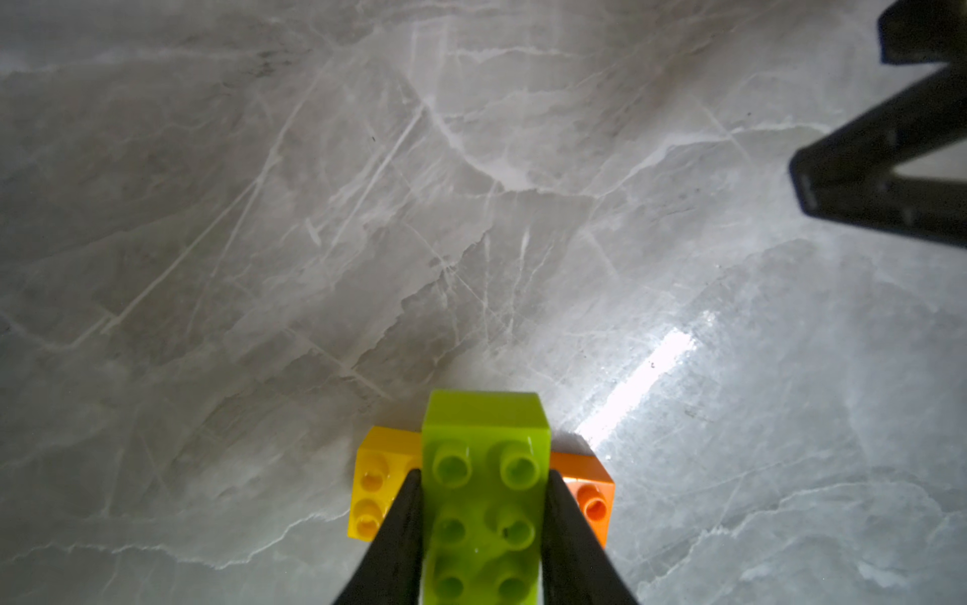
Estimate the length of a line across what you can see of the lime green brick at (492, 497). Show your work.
Actual size ≈ 3.0 cm
Opposite edges: (424, 497), (544, 497)
Size in pixels = 544 - 424 = 120 px
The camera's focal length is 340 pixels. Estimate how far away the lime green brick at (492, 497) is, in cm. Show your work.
Depth = focal length · actual size / size in pixels = 340 · 3.0 / 120 = 8.5 cm
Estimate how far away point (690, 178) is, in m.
0.139
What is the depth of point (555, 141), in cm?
13.7
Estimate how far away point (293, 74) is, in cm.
13.3
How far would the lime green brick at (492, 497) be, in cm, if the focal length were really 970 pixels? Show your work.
Depth = focal length · actual size / size in pixels = 970 · 3.0 / 120 = 24.2 cm
